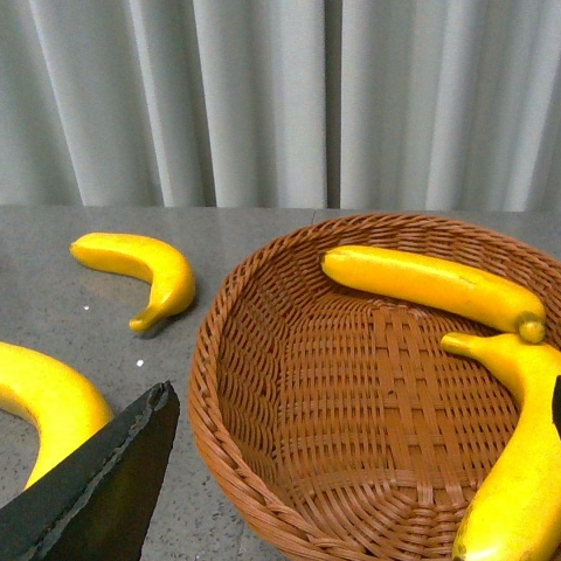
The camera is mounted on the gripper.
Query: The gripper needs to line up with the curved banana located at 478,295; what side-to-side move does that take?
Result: Right 11.5 cm
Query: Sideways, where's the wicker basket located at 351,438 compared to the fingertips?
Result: Right 1.4 cm
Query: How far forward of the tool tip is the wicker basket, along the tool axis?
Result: About 12.1 cm
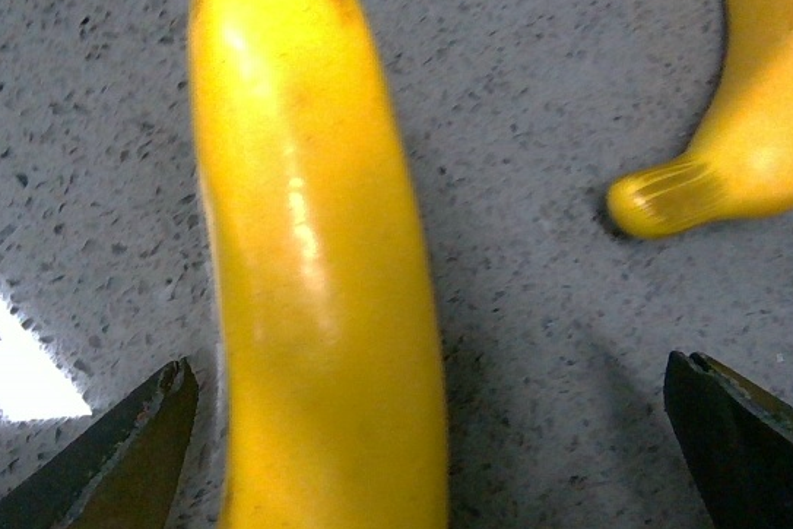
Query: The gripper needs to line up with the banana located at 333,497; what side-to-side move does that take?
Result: Left 1.2 cm
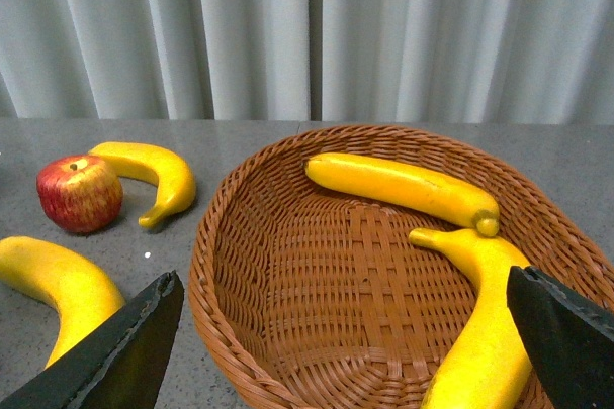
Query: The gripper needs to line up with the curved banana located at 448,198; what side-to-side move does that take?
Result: Right 11.8 cm
